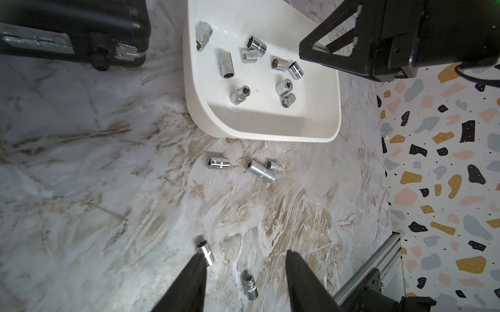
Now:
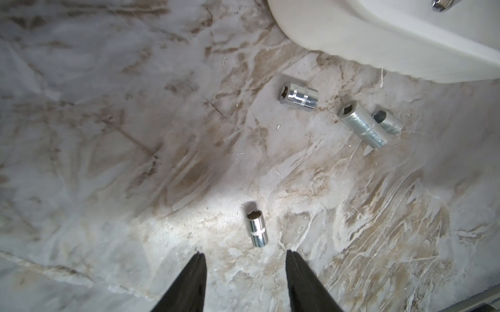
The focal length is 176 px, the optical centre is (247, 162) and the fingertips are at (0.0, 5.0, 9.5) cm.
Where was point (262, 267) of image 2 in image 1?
[214, 284]
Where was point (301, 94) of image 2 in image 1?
[219, 162]
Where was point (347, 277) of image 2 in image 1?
[277, 274]
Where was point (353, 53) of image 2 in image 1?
[243, 135]
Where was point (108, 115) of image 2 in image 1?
[89, 199]
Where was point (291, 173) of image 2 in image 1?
[223, 209]
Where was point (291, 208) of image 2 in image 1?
[227, 233]
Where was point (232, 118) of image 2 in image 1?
[178, 183]
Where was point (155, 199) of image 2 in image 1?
[127, 250]
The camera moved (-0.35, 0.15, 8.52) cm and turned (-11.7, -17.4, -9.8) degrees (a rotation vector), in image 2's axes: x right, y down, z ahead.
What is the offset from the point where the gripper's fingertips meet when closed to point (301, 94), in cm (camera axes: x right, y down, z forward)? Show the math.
Match in image 1: (219, 162)
Lens distortion: small, but non-square pixels can throw off triangulation
Depth by eye ≈ 12.2 cm
Right of the camera ≈ 3.8 cm
Down from the camera ≈ -4.4 cm
Offset = (right, down, depth) - fingertips = (3.8, -4.4, 12.2) - (0.0, 5.0, 9.5) = (3.8, -9.4, 2.7) cm
Between the fingers? no
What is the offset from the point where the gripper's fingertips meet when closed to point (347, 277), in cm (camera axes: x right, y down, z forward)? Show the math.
Match in image 1: (277, 274)
Lens distortion: small
Without the rotation = (277, 274) rotated by (11.7, 17.4, 9.8) degrees = (313, 243)
Shift in x = 313 - 347 = -34 px
Pixels from centre = 313 - 247 = 66 px
Depth = (focal length × move right - pixels from centre × move ahead) / shift = (176 × (-0.35) - 66 × 8.52) / (-34) = (-61.6 - 562.32) / (-34) = -623.92 / (-34) = 18.4 cm
Right of the camera ≈ 10.5 cm
Down from the camera ≈ 11.3 cm
Offset = (right, down, depth) - fingertips = (10.5, 11.3, 18.4) - (0.0, 5.0, 9.5) = (10.5, 6.3, 8.9) cm
Between the fingers? no
